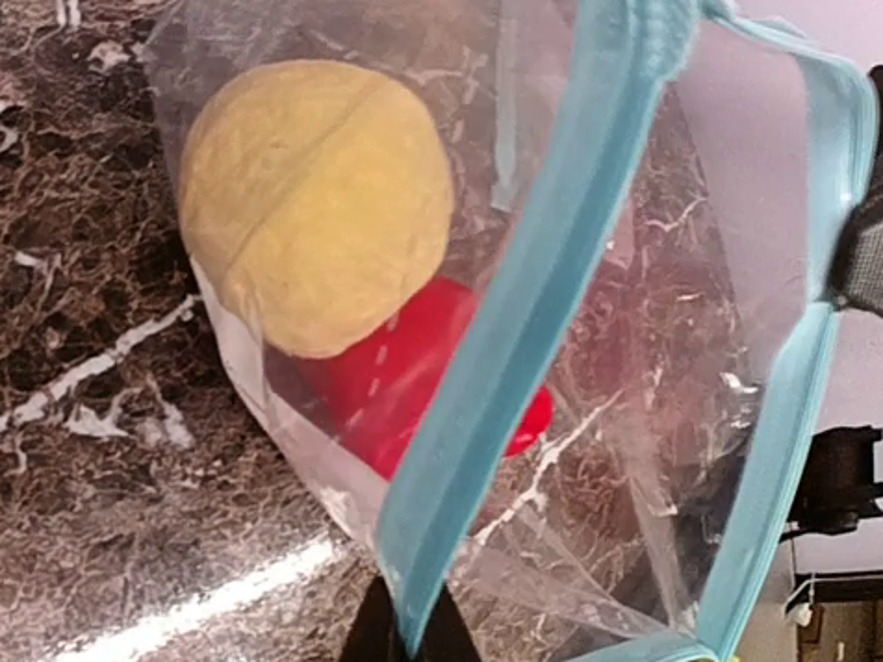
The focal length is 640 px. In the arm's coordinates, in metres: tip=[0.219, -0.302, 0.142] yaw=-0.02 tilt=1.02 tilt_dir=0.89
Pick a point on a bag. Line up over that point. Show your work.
Bag: at (635, 462)
Going straight down, the gripper lands at: (128, 526)
Offset right in the image ≈ 0.329 m
Offset up in the image ≈ 0.016 m
Image right, in the arm's axes = (cos(yaw), sin(yaw)) = (cos(-0.02), sin(-0.02)) = (1.000, -0.020)
Image up, in the arm's axes = (-sin(yaw), cos(yaw)) = (0.020, 1.000)
Move = offset right · image right + offset up · image up = 0.329 · (1.000, -0.020) + 0.016 · (0.020, 1.000) = (0.329, 0.009) m
Goal = tip + move = (0.219, -0.302) + (0.329, 0.009) = (0.548, -0.293) m
Length of the move = √(0.329² + 0.009²) = 0.329 m
Lined up before the move (within 0.02 m)? 0.329 ≥ 0.02, so no
